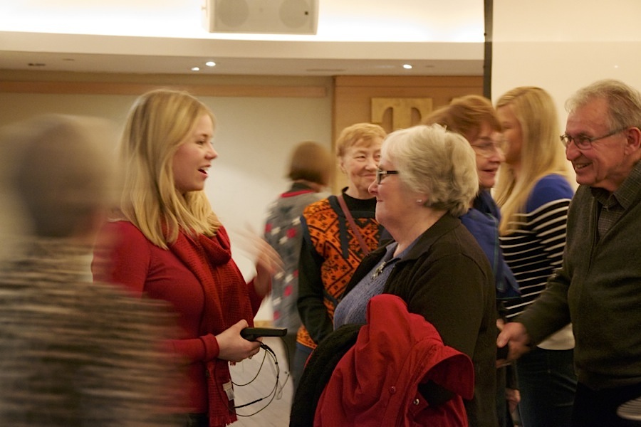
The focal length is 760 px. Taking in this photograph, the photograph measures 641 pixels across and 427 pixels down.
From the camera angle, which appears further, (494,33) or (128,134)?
(494,33)

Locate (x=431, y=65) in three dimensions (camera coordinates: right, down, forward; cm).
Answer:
(117, -157, 809)

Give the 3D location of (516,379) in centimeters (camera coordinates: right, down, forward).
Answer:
(68, 58, 267)

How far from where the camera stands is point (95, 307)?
1143 mm

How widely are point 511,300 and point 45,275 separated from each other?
2.04 metres

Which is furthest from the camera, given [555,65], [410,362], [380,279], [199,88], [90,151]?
[199,88]

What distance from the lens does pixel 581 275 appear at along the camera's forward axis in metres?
2.38

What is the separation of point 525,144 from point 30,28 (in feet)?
19.2

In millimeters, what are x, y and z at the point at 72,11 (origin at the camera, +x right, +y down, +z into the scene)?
(-2382, -1938, 7340)

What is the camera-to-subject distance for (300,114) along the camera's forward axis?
30.6 ft

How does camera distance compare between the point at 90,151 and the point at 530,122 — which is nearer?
the point at 90,151

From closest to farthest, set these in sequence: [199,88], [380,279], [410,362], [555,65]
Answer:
[410,362] < [380,279] < [555,65] < [199,88]

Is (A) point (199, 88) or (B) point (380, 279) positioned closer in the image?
(B) point (380, 279)

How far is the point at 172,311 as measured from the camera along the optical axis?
214cm

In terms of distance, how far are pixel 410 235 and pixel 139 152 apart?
0.82 m

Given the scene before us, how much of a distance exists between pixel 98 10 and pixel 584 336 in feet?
20.5

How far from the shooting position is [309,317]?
3.24 metres

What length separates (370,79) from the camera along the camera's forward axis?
8984 millimetres

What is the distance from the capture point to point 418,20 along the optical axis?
25.1ft

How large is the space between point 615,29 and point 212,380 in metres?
3.52

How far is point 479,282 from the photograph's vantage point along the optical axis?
199 centimetres

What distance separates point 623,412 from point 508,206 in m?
1.04

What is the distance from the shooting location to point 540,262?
2.79m
